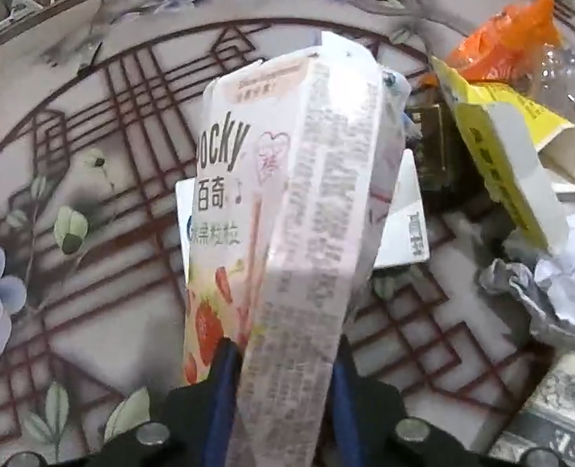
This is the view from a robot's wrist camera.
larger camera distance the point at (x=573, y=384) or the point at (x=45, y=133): The point at (x=45, y=133).
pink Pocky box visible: Yes.
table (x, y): (x=161, y=107)
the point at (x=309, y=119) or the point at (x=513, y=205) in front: The point at (x=309, y=119).
